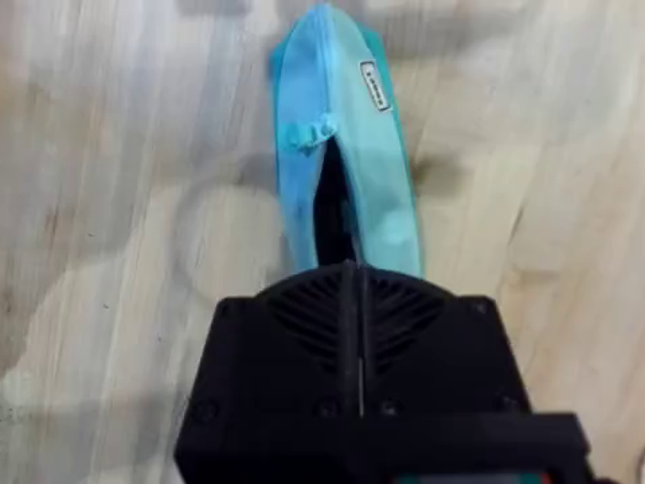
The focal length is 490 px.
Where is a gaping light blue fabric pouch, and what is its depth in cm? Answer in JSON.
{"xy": [335, 102], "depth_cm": 26.7}
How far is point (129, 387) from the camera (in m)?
0.392
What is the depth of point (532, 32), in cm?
35.1
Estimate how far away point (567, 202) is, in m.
0.379
